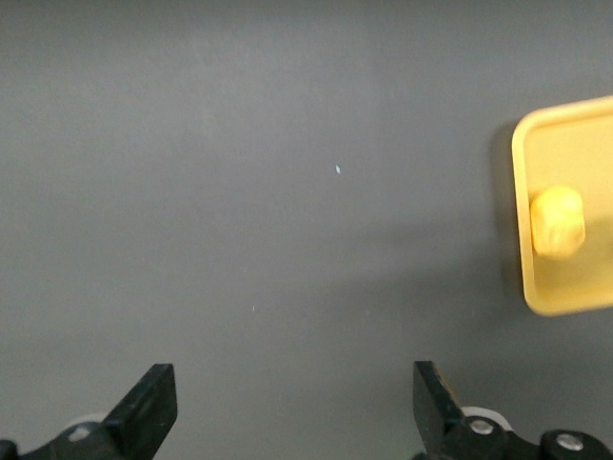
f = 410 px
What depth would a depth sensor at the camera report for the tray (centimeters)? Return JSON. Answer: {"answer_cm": 51.6}
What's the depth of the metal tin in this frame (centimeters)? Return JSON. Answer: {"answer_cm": null}
